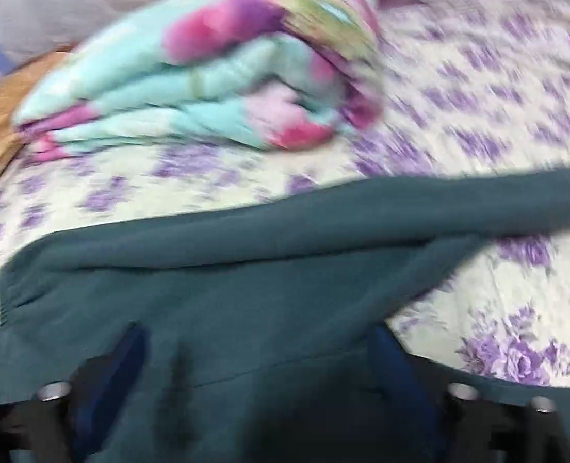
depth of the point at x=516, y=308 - 5 in
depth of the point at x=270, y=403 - 4 in
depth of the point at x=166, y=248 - 6 in
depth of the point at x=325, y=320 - 5 in
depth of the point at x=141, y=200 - 9 in
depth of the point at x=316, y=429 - 4 in
